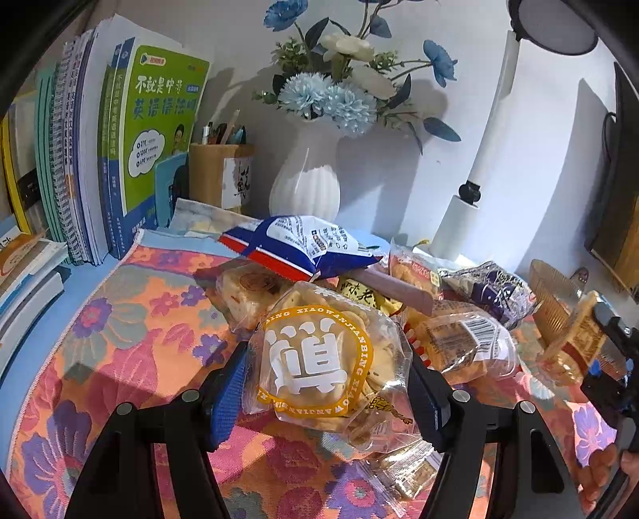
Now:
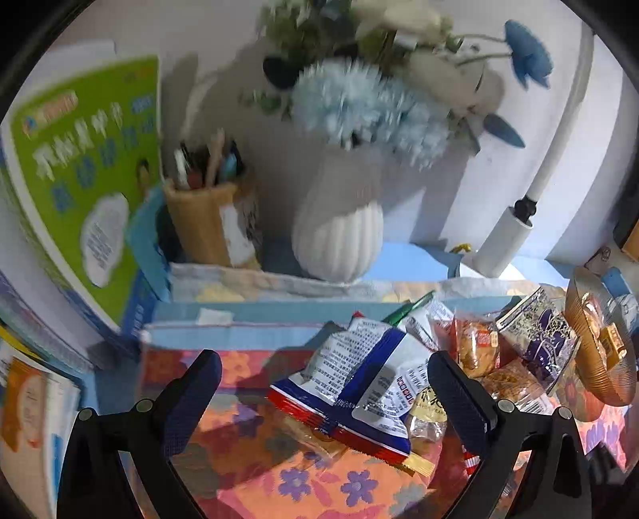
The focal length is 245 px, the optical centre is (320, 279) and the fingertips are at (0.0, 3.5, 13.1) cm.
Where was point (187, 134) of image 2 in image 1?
[214, 120]
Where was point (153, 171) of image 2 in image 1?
[184, 139]
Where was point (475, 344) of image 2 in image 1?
[410, 269]
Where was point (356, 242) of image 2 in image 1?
[313, 194]
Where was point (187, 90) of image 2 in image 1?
[222, 91]
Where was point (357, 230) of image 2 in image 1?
[314, 184]
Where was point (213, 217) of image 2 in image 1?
[218, 164]
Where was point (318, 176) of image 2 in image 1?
[293, 146]
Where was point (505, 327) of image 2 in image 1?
[448, 276]
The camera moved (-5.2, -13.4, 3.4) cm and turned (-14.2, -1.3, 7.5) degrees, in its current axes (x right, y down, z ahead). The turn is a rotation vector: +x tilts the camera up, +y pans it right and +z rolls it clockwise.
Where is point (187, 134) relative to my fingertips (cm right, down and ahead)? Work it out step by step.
Same point in image 1: (214, 120)
Lens distortion: too large to triangulate
Estimated depth ~ 20.2 cm
Right of the camera ~ -14.4 cm
Down from the camera ~ -15.7 cm
From the fingertips = (right, down, depth) - fingertips = (-14.4, -15.7, 20.2) - (0.0, 3.5, 13.1) = (-14.4, -19.2, 7.1) cm
Between the fingers? no
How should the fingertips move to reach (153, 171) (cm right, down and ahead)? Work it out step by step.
Same point in image 1: (184, 139)
Lens distortion: too large to triangulate
Estimated depth ~ 19.5 cm
Right of the camera ~ -17.7 cm
Down from the camera ~ -11.3 cm
From the fingertips = (right, down, depth) - fingertips = (-17.7, -11.3, 19.5) - (0.0, 3.5, 13.1) = (-17.7, -14.8, 6.4) cm
Between the fingers? no
